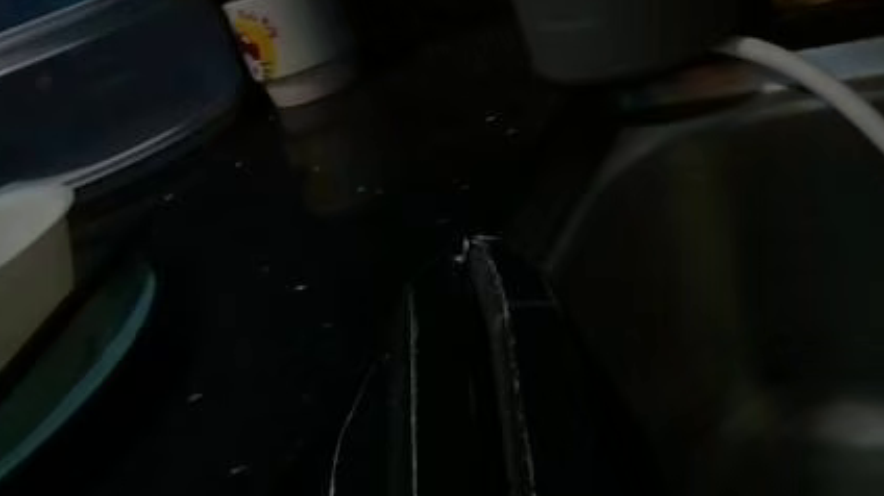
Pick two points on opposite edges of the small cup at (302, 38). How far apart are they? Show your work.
Actual size ≈ 7.5 cm
Edges: (246, 60), (347, 21)
Size in pixels = sqrt((347 - 246)^2 + (60 - 21)^2) = 108 px
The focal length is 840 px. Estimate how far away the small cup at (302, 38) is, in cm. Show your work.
Distance from the camera = focal length * actual size / size in pixels = 840 * 7.5 / 108 = 58.3 cm
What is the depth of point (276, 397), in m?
0.250
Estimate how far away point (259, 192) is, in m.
0.444
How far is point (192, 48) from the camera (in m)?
0.596
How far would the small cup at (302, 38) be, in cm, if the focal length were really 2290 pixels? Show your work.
Distance from the camera = focal length * actual size / size in pixels = 2290 * 7.5 / 108 = 159.0 cm
